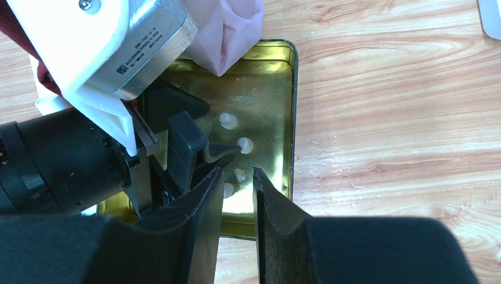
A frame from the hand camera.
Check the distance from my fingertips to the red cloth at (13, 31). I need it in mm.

120 millimeters.

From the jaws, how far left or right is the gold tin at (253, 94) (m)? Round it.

0.01 meters to the right.

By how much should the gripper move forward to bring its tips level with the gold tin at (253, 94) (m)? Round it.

0.13 meters.

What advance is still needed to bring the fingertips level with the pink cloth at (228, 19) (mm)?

93 millimeters.

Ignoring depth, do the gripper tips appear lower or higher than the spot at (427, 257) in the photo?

Higher.

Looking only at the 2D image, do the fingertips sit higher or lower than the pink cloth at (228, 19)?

Lower.

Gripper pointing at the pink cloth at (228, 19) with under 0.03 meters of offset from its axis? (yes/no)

No.

